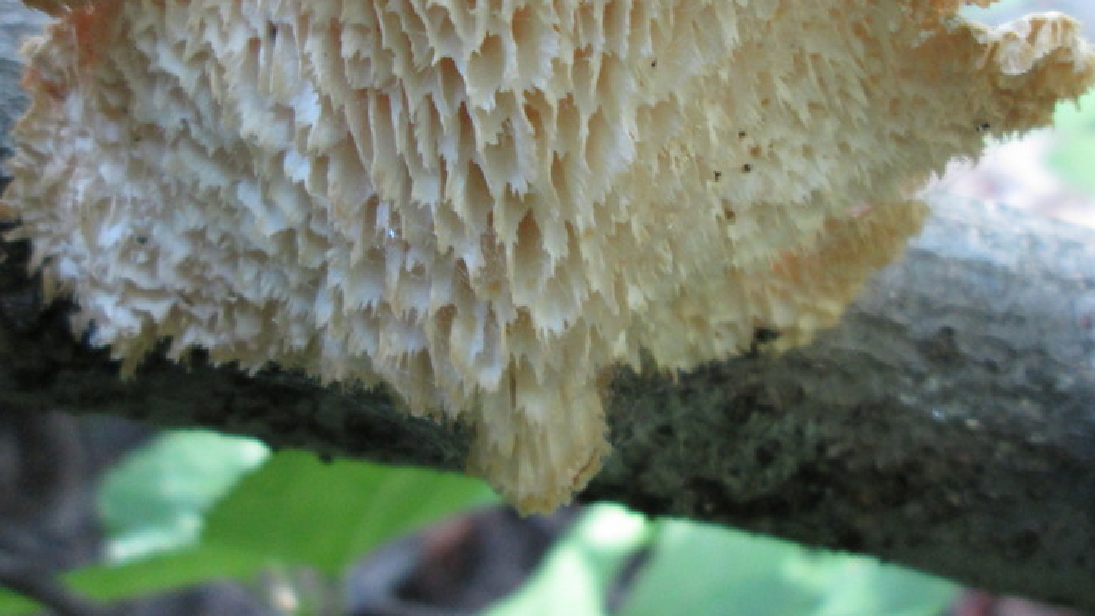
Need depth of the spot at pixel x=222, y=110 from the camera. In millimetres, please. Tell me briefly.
Around 71 mm.
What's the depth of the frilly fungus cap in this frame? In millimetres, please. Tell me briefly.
It's about 68 mm away.
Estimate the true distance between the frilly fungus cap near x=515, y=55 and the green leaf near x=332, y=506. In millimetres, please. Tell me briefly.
About 56 mm apart.
